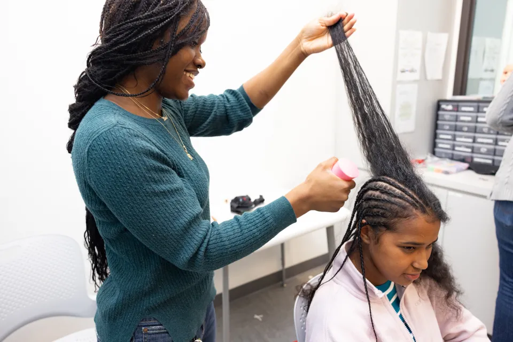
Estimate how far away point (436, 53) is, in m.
2.340
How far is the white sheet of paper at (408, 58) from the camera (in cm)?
218.9
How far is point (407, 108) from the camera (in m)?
2.268
